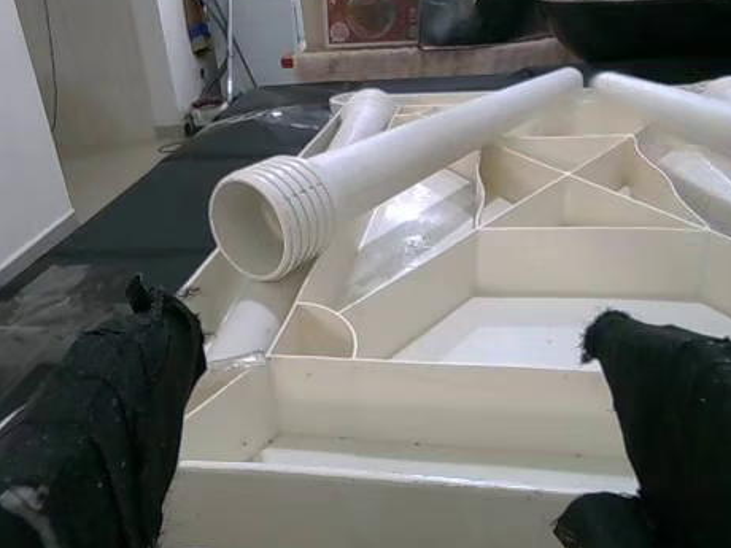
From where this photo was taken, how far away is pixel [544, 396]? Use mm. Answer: 207
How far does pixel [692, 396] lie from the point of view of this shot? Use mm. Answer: 78
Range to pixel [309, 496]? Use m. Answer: 0.165
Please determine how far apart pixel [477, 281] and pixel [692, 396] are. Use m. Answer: 0.246
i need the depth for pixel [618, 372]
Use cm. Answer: 9.5
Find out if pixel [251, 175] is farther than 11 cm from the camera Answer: yes
